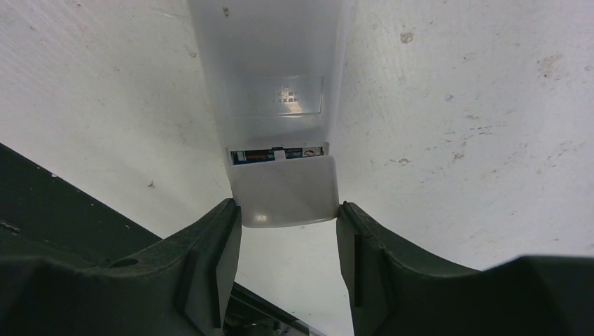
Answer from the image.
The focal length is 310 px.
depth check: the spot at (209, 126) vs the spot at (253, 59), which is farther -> spot at (209, 126)
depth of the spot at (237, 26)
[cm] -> 12
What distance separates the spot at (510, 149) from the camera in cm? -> 18
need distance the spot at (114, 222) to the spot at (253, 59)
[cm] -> 15
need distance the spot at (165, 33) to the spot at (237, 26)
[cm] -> 3
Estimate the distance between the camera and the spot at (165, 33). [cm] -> 12
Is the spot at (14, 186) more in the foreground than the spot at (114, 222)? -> yes
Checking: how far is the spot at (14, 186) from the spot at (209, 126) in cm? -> 12
